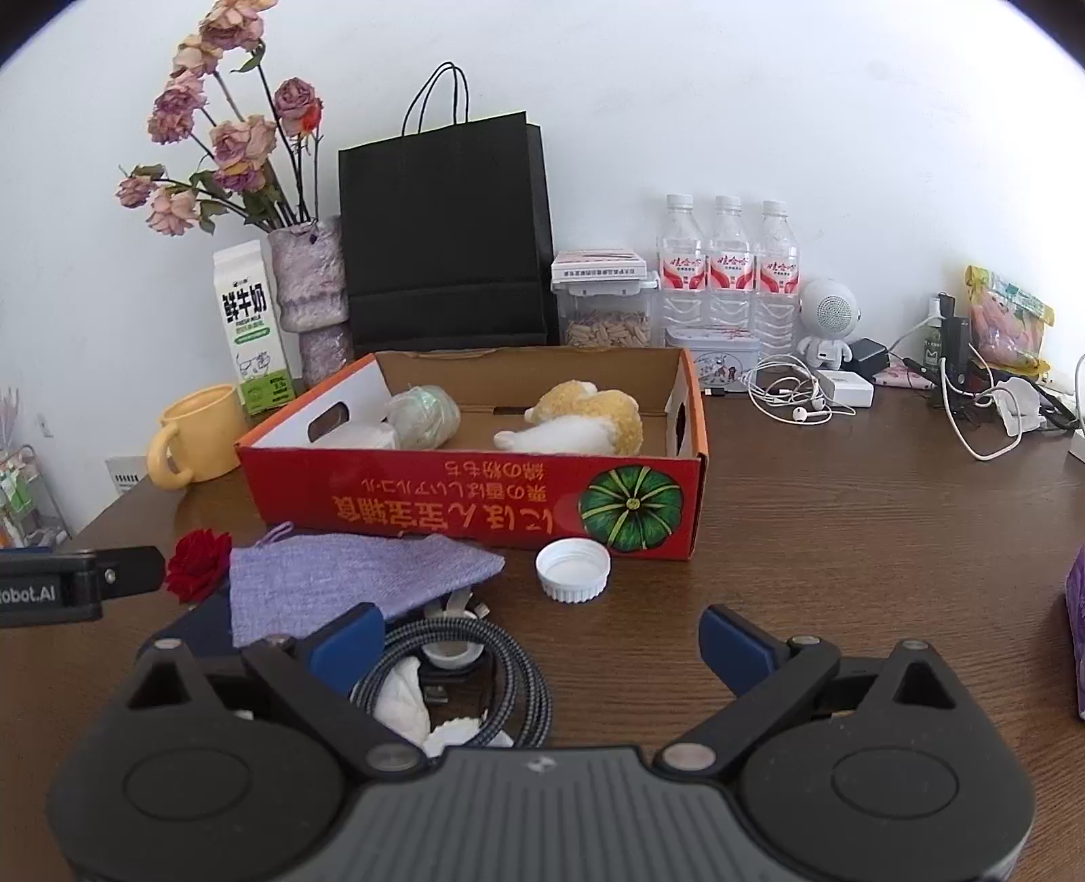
Does the width of the white cap at (x=574, y=568) fall short of 2 inches? (yes/no)
Answer:
Yes.
What should the robot do to move the box at (x=465, y=488) to where the white cap at (x=574, y=568) is? Give the distances along the camera's left/right, up/down and forward/back.
Answer:
2.5 inches to the right, 1.8 inches down and 0.7 inches back.
